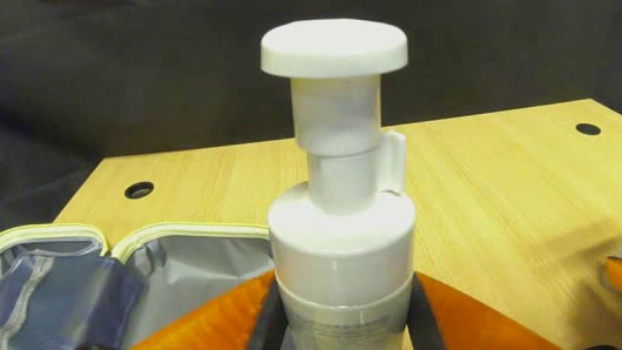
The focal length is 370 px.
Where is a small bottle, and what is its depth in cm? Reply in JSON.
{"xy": [342, 219], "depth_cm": 10.0}
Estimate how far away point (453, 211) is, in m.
0.477
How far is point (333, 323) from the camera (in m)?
0.103
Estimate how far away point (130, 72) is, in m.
0.568
